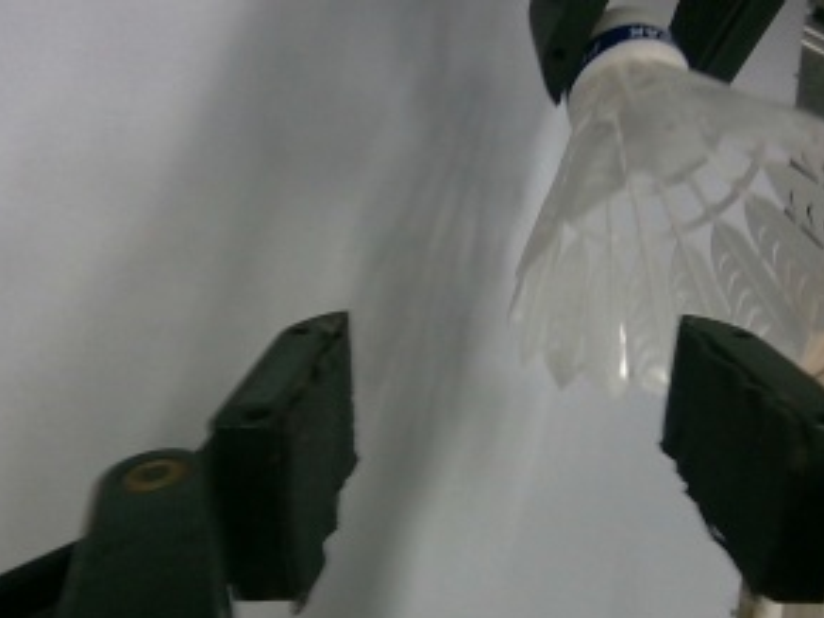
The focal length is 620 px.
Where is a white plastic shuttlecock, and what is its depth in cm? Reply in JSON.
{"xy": [731, 214], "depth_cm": 10.7}
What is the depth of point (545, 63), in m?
0.128
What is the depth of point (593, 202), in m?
0.106
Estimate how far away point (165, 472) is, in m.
0.068
